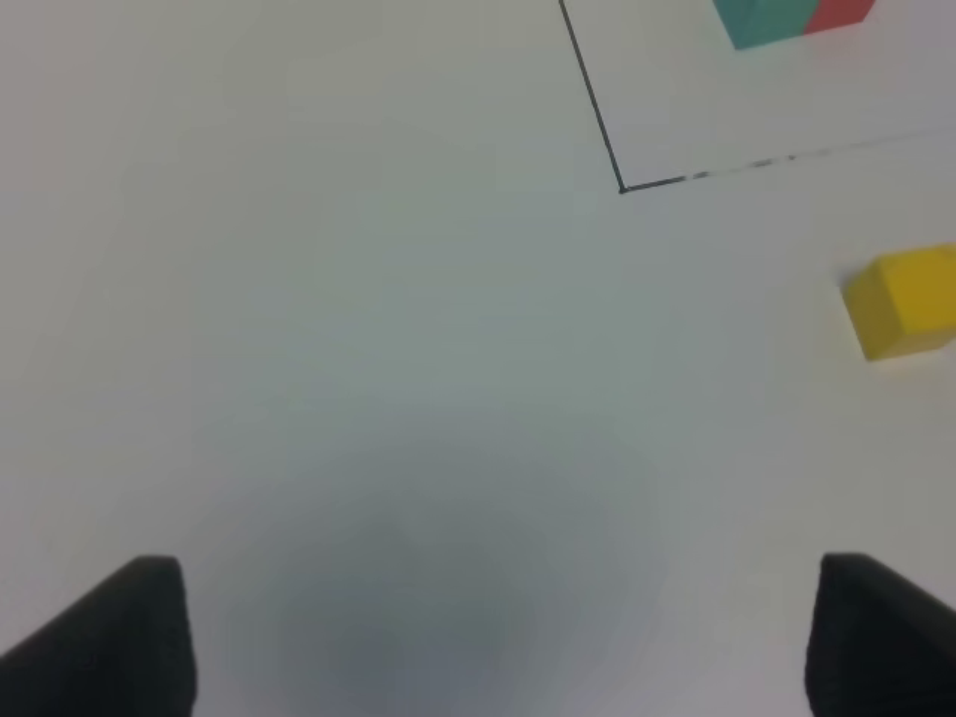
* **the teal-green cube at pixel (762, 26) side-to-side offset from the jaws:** right: 14.7 centimeters
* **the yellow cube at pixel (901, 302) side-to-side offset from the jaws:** right: 18.8 centimeters
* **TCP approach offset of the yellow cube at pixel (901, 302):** 29.1 centimeters
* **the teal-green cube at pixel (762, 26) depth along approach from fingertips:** 41.8 centimeters
